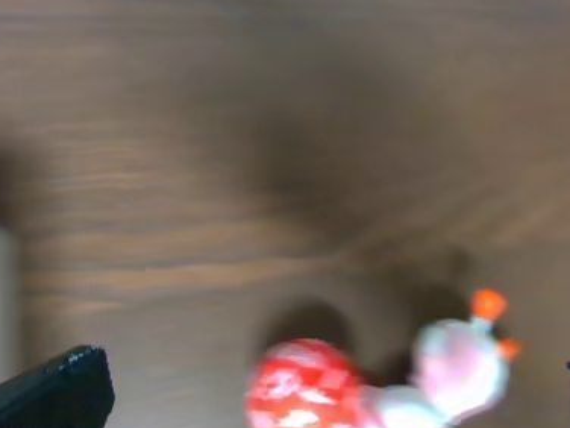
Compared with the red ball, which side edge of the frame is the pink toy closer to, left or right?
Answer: right
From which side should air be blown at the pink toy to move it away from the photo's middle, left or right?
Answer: left
